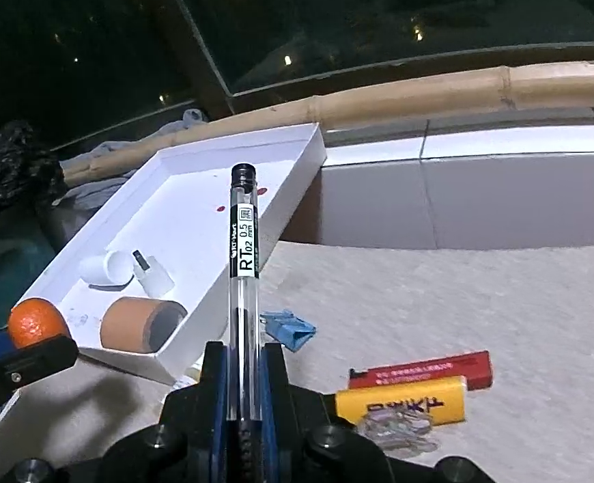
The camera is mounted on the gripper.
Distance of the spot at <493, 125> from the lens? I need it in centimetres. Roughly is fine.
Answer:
It's roughly 38 cm from the lens.
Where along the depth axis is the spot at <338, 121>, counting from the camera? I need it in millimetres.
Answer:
The spot at <338, 121> sits about 437 mm away.
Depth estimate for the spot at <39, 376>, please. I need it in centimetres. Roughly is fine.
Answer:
I'd estimate 17 cm.
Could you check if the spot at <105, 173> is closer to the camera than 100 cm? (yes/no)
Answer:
yes
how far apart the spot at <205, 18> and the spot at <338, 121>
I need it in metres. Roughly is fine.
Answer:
That's roughly 0.25 m.
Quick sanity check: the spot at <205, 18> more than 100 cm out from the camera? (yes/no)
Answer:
no
